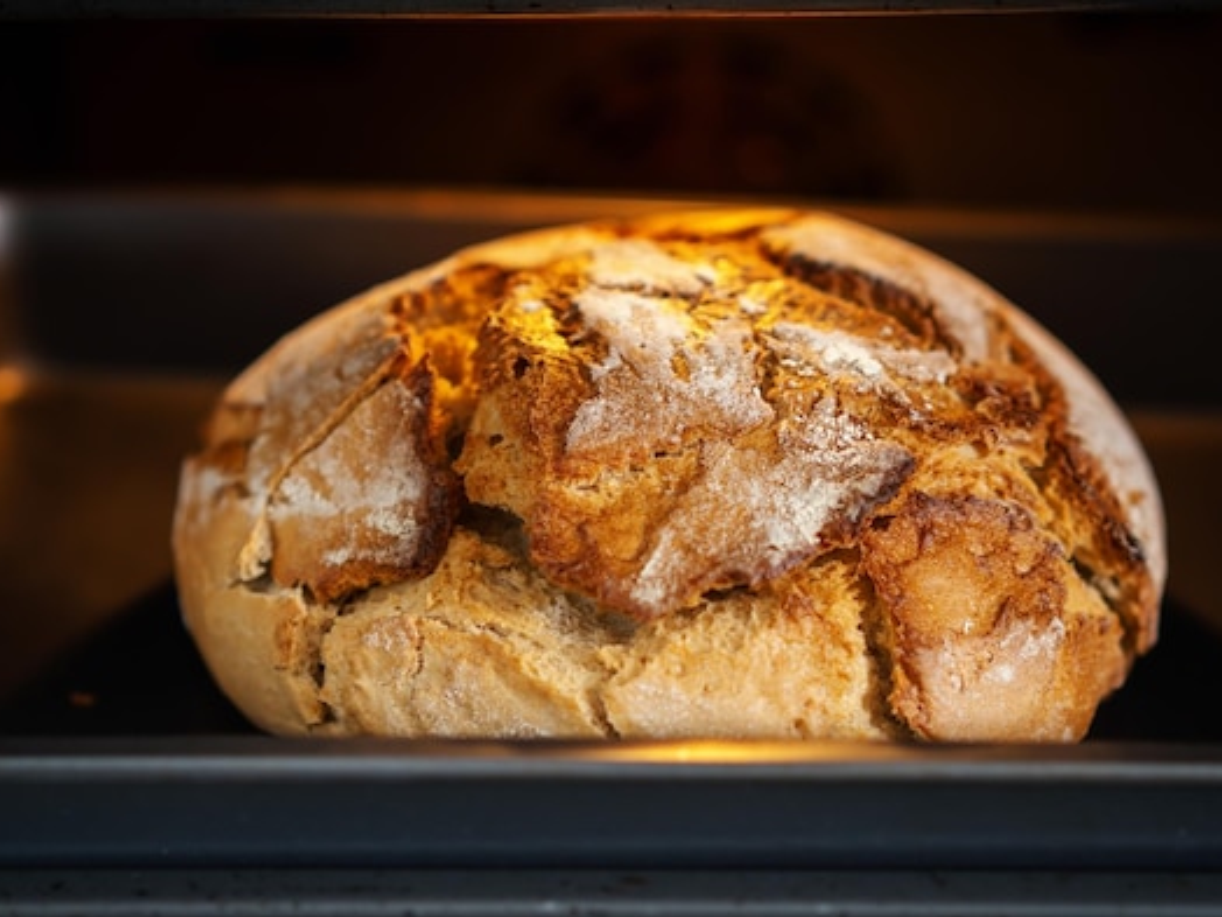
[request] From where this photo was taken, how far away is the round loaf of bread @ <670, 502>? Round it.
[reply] 0.68 meters from the camera.
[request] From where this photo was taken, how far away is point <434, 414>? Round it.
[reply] 0.71 meters from the camera.
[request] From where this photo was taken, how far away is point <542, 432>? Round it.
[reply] 0.68 meters from the camera.
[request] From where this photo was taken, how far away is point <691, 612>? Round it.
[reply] 0.68 meters from the camera.
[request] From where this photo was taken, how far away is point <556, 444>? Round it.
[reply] 0.68 meters from the camera.
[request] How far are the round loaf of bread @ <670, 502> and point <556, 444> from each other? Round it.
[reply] approx 0.03 meters
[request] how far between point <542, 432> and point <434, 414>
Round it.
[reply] Close to 0.04 meters.
